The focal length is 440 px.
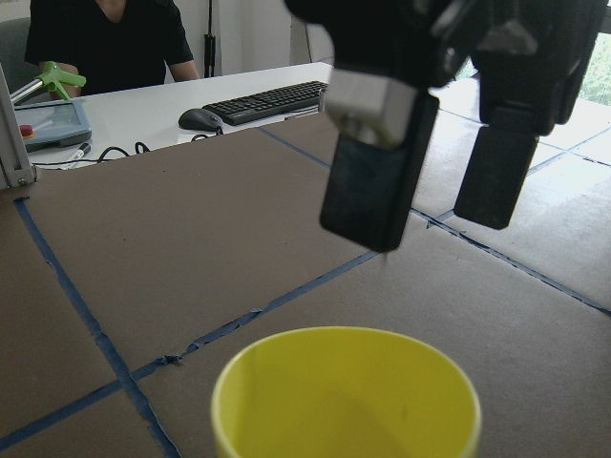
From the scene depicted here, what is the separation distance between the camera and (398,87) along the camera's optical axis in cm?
14.2

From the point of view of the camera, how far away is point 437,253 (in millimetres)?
507

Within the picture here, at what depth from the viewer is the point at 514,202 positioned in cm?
21.1

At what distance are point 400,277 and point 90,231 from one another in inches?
13.93

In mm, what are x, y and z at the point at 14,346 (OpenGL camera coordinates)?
(-240, -95, -365)

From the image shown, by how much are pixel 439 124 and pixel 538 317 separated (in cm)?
54.9

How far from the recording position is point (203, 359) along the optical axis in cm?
36.3

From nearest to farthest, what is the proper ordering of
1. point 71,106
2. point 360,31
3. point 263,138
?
point 360,31 < point 263,138 < point 71,106

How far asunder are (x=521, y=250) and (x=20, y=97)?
3.551 feet

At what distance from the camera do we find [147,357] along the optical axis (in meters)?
0.362

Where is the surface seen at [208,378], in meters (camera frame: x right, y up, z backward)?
(-0.076, -0.115, -0.347)

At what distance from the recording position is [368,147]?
0.534ft

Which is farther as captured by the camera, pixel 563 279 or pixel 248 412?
pixel 563 279

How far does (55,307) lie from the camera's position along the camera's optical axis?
40.5 cm

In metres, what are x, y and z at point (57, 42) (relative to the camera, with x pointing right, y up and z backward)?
(-0.706, 0.539, -1.258)

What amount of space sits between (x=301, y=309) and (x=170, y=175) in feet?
1.090

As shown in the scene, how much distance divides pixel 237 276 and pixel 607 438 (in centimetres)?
33.6

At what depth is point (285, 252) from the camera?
49.6 cm

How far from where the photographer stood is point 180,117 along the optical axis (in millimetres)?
1053

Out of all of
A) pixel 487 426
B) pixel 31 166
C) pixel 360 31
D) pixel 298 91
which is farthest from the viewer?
pixel 298 91

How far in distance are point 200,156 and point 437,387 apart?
623 mm

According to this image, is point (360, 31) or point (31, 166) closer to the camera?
point (360, 31)

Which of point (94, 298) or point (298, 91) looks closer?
point (94, 298)
